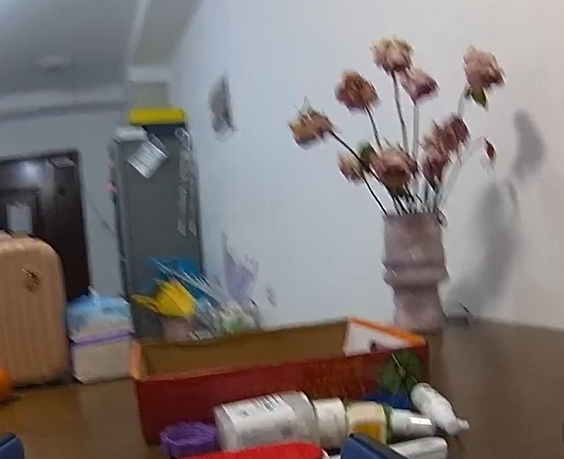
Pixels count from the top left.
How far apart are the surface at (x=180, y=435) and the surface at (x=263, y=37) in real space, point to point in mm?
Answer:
roughly 2020mm
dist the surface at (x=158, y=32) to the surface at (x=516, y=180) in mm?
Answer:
roughly 3085mm
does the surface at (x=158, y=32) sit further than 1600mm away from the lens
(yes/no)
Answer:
yes
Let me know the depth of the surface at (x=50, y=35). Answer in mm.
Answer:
roughly 3336mm
